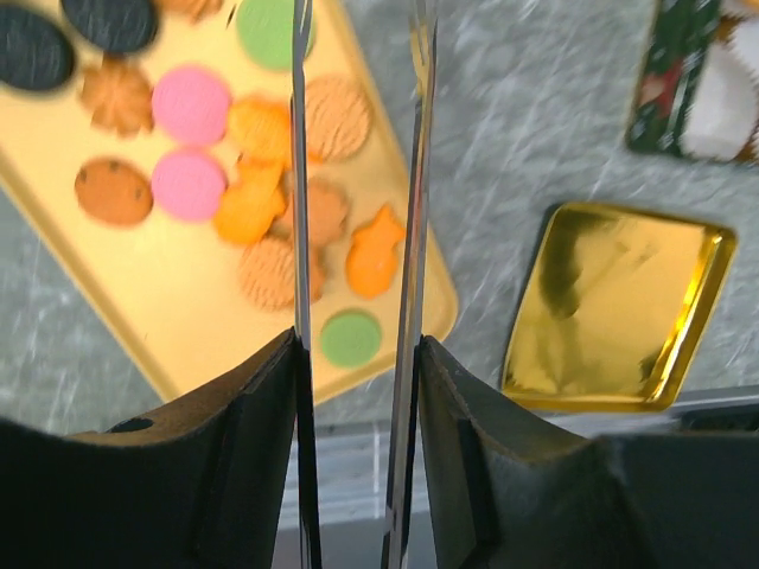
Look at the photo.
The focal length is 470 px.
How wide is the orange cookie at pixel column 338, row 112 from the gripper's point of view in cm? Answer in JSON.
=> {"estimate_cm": 4}
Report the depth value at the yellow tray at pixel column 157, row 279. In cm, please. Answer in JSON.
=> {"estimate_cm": 31}
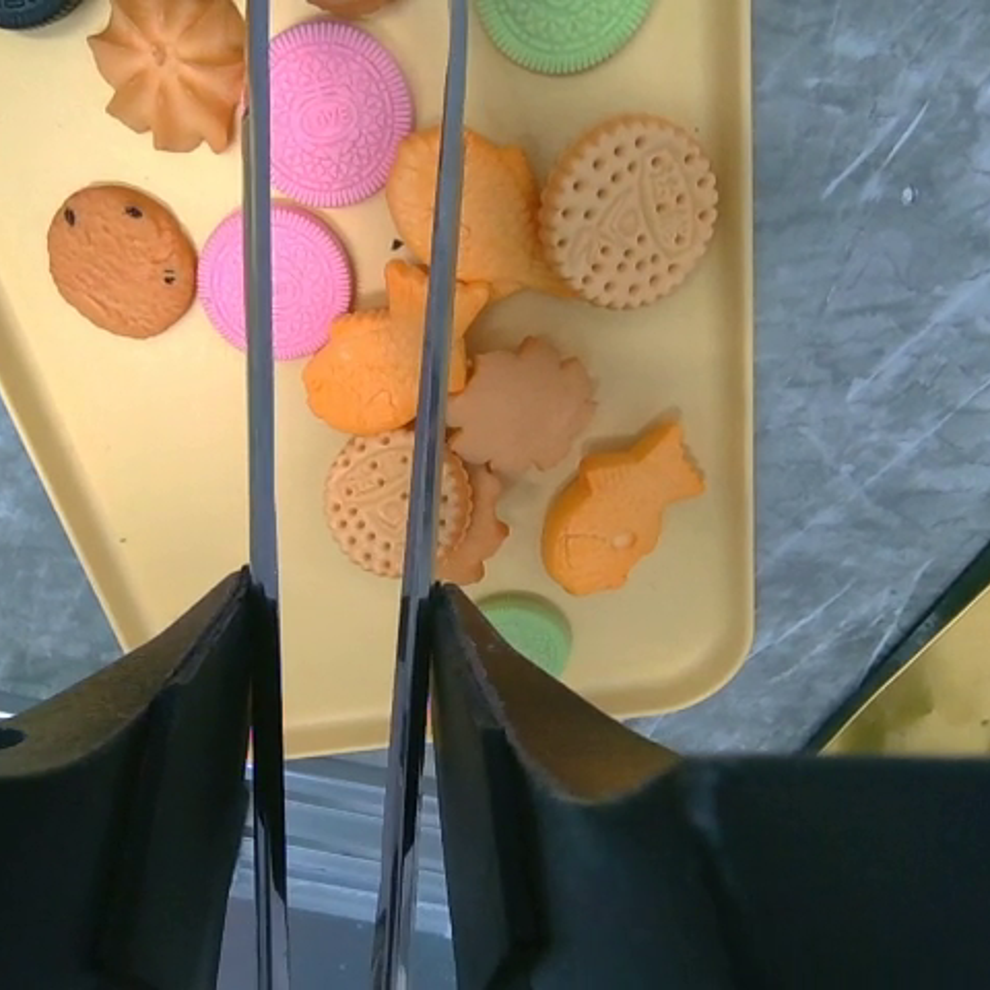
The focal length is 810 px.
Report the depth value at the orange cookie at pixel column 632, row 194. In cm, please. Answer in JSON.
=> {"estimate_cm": 20}
